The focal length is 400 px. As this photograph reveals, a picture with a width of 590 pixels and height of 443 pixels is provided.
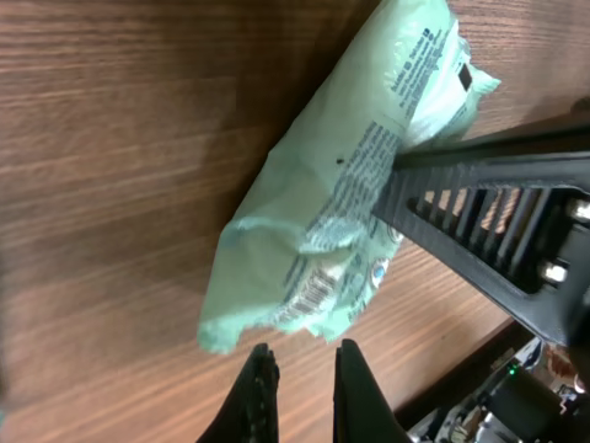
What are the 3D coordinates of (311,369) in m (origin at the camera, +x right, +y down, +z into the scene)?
(0.009, 0.082, 0.220)

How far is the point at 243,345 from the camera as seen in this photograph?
172 millimetres

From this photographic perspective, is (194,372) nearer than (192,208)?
No

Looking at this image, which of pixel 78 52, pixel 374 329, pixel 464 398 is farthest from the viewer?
pixel 464 398

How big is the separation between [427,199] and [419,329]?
0.604ft

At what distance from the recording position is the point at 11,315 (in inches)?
4.18

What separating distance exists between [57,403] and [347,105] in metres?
0.129

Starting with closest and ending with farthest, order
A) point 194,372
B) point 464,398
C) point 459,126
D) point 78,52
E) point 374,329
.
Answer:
point 78,52 → point 459,126 → point 194,372 → point 374,329 → point 464,398

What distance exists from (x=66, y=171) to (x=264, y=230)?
5.1 centimetres

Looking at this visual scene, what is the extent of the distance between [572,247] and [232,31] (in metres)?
0.112

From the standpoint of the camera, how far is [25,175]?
9.1cm

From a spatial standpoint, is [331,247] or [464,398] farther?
[464,398]

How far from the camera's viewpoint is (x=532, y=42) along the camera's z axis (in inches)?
7.05

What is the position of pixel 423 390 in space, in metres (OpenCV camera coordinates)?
(0.127, 0.167, 0.386)

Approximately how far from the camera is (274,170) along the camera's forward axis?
0.120 m

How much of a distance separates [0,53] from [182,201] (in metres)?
0.053

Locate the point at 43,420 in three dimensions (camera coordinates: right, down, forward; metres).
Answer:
(-0.080, 0.063, 0.130)

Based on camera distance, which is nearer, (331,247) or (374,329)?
(331,247)

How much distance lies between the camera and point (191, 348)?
15.3 centimetres

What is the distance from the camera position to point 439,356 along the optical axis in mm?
356

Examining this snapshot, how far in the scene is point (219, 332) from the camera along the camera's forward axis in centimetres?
11.5

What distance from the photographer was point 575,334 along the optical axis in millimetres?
116

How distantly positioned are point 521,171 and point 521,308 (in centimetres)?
4.5
